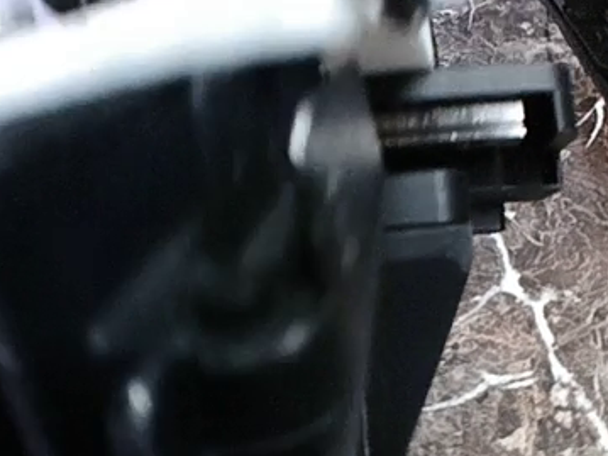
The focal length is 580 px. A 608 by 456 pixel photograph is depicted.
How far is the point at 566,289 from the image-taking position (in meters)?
0.33

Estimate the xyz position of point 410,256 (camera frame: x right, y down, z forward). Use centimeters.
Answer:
(1.7, 0.5, 9.4)

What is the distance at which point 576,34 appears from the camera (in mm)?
477

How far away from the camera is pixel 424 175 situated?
9.7 centimetres

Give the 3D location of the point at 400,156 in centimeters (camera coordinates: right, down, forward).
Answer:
(1.7, -1.2, 9.9)

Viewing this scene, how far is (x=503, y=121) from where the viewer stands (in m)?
0.10

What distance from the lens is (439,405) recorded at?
316 millimetres

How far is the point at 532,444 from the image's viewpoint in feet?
0.90

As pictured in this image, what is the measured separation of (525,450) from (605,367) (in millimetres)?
64

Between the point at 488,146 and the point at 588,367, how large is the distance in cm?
24.3

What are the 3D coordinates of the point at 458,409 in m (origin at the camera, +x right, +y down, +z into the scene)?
(0.088, 0.100, 0.308)

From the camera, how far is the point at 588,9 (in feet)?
1.52

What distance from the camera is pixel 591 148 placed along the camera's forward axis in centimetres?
38.8

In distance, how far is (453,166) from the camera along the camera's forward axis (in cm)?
10.2
